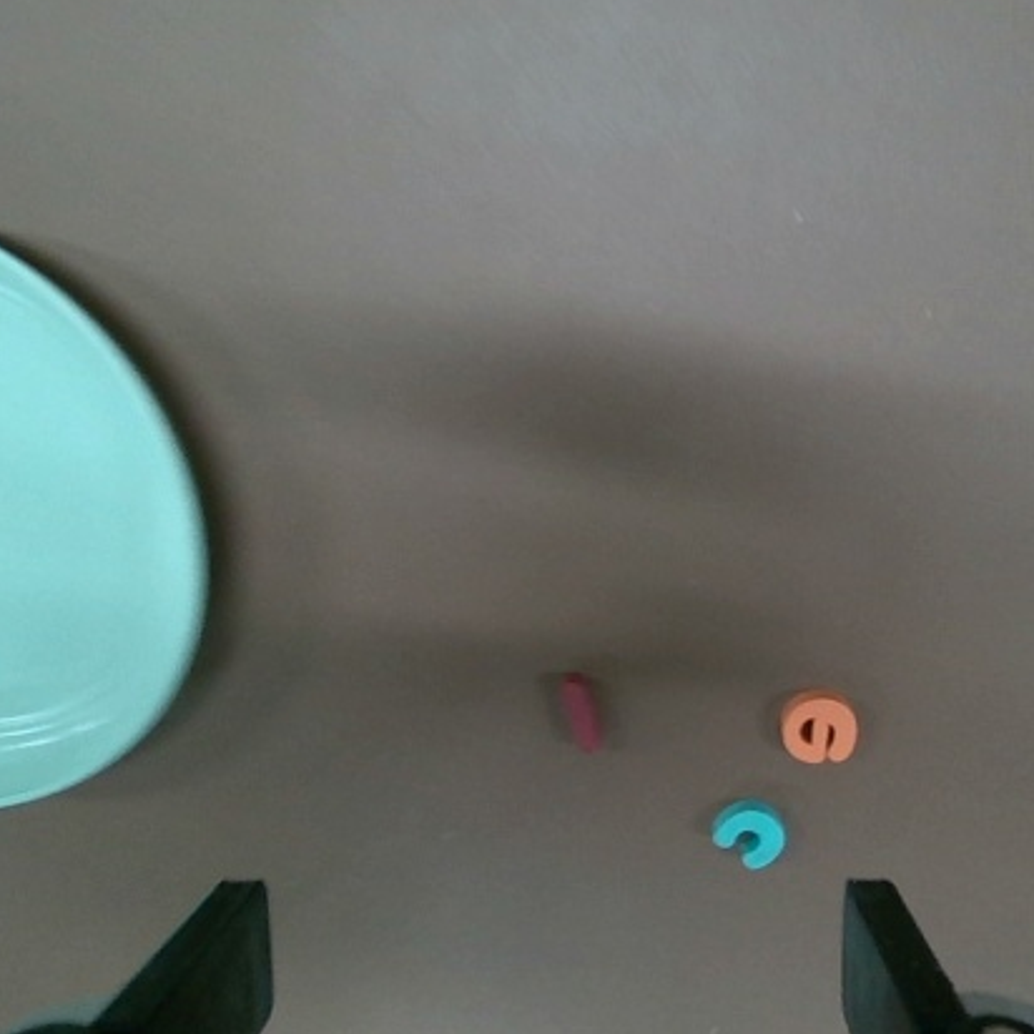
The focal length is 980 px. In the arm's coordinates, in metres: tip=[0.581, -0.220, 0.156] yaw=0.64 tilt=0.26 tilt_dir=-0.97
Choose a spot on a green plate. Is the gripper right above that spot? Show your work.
Green plate: pixel (6, 528)
Going straight down, the gripper lands at: (592, 549)
Gap right in the picture ≈ -0.190 m
Gap up in the picture ≈ 0.013 m
Picture right, in the arm's axes = (cos(yaw), sin(yaw)) = (cos(0.64), sin(0.64)) = (0.802, 0.597)
Picture up, in the arm's axes = (-sin(yaw), cos(yaw)) = (-0.597, 0.802)
Move = gap right × picture right + gap up × picture up = -0.190 × (0.802, 0.597) + 0.013 × (-0.597, 0.802) = (-0.160, -0.103) m
New position = tip + move = (0.581, -0.220) + (-0.160, -0.103) = (0.421, -0.323) m
Length of the move = √((-0.160)² + (-0.103)²) = 0.190 m
Lined up (within 0.02 m)? 0.190 ≥ 0.02, so no
